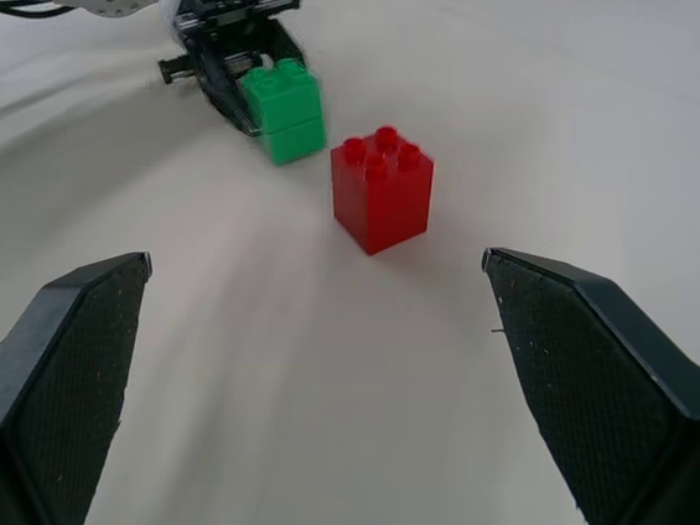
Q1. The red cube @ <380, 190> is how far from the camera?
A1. About 187 mm

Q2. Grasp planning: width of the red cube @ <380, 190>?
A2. About 42 mm

